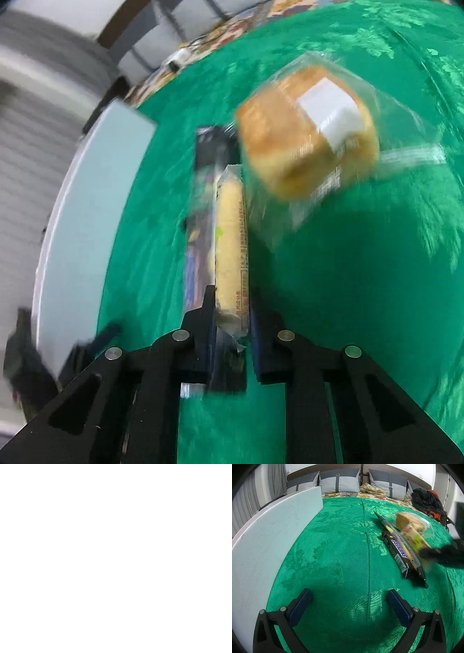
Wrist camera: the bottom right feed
distance camera pixel (384, 631)
Answer in a sentence.
Pixel (384, 631) sits about 8.0 centimetres away.
Report the depth value at pixel (377, 551). Tell me briefly.
15.5 centimetres.
Out of pixel (319, 504) and pixel (351, 554), which is closer in? Answer in a sentence.
That's pixel (351, 554).
